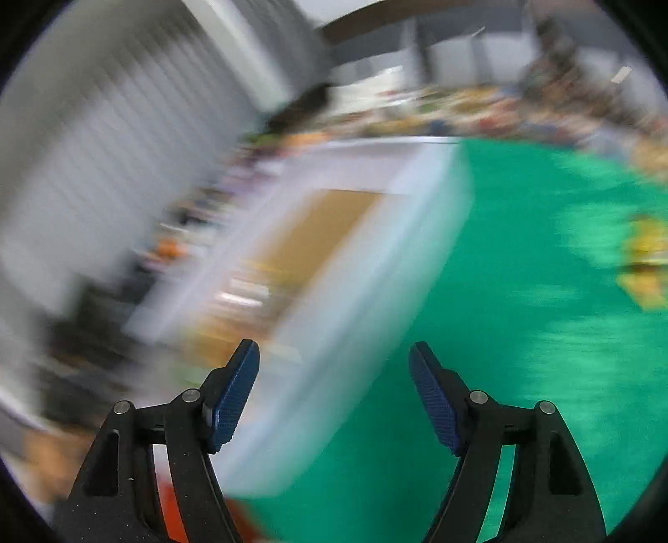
- pixel x=176, y=196 distance from viewpoint (meters): 1.617
- depth offset pixel x=310, y=174 relative to pixel x=224, y=398 (meters): 0.464
- pixel x=520, y=323 camera distance (meters): 0.209
